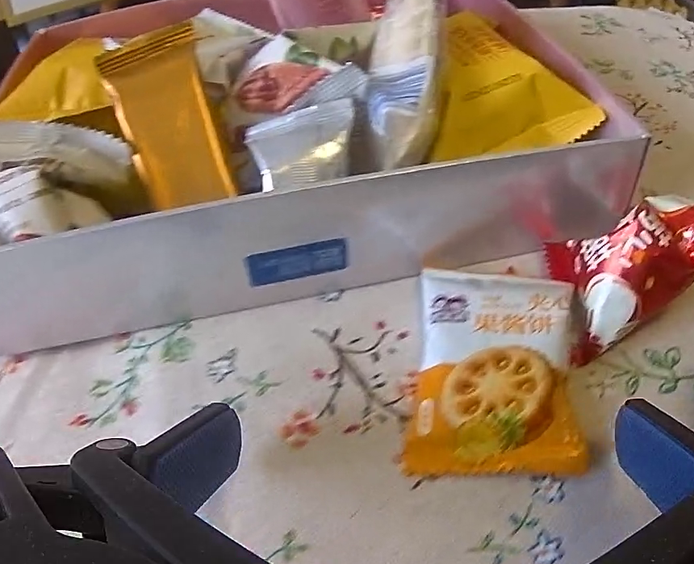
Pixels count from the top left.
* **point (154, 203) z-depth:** 209 mm
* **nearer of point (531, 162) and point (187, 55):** point (531, 162)
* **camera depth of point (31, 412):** 182 mm
